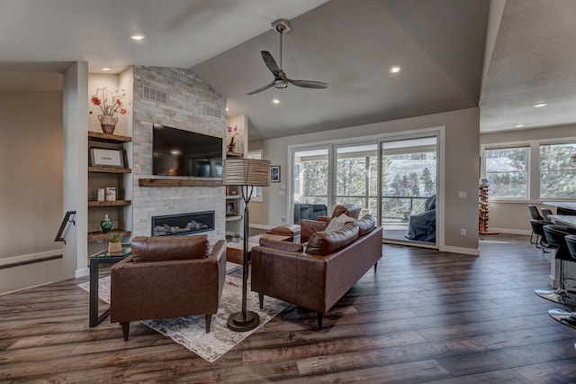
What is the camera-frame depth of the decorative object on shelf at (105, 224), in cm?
376.2
